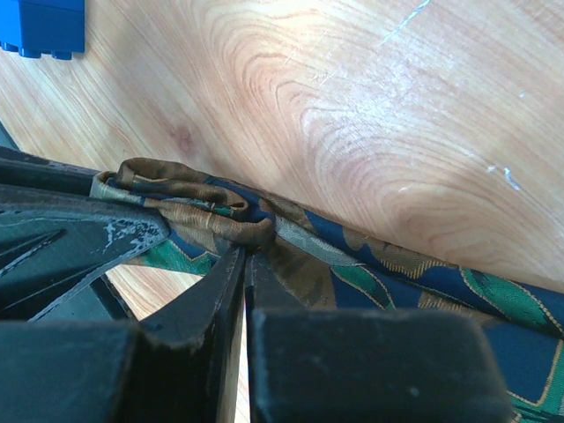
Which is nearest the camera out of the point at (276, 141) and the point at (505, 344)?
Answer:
point at (505, 344)
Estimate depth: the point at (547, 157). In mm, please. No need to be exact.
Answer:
106
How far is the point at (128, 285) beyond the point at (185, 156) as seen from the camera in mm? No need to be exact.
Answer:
49
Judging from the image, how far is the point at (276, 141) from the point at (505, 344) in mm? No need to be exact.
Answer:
99
